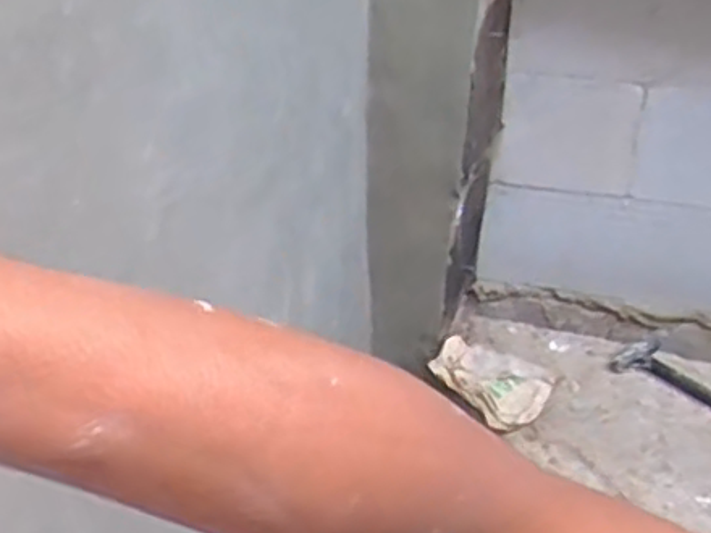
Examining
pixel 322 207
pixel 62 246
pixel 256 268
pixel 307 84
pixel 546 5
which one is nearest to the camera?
pixel 62 246

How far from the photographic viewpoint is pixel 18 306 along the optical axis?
0.225m

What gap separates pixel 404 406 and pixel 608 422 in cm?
107.2

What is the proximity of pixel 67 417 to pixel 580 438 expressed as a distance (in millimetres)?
1151

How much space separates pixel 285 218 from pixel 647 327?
0.825 meters

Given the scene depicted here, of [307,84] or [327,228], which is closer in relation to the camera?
[307,84]

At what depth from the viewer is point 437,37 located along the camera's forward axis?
1.225 meters

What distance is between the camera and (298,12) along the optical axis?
3.117ft

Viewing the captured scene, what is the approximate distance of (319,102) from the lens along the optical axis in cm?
109.4

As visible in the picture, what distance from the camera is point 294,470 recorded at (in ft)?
0.933

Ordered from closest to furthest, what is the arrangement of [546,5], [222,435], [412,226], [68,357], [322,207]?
1. [68,357]
2. [222,435]
3. [322,207]
4. [412,226]
5. [546,5]

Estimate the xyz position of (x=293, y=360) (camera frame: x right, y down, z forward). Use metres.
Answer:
(-0.020, 0.030, 0.291)

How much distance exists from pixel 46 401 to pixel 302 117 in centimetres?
83.4

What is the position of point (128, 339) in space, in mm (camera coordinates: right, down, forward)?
(-62, 20, 249)

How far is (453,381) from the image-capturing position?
4.460 feet

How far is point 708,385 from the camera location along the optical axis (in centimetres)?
135.8

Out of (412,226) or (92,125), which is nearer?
(92,125)

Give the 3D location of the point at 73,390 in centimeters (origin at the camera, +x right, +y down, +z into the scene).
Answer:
(-7.3, 3.2, 23.4)

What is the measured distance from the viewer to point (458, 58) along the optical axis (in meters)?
1.228

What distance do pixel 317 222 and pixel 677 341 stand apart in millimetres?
764

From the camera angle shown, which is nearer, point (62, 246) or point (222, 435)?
point (222, 435)

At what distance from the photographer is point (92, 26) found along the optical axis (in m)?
0.576

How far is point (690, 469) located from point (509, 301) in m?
0.521
